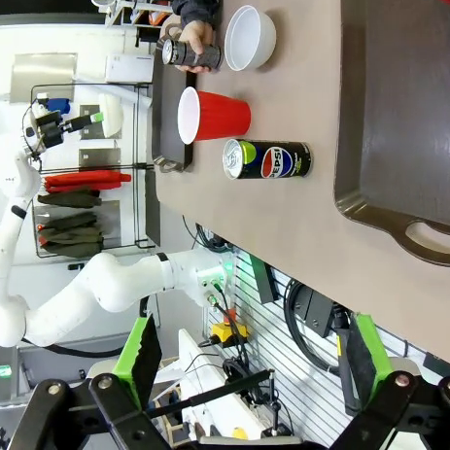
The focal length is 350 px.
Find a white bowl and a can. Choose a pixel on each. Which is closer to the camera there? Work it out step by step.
White bowl: at (247, 36), depth ≈ 55.6 cm
Can: at (247, 158), depth ≈ 42.3 cm
Compare the depths: 42.3 < 55.6
Answer: can
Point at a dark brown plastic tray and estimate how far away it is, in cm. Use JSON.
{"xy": [445, 148], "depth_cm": 30.2}
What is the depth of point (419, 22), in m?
0.297
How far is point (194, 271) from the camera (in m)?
1.015
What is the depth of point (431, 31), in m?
0.289
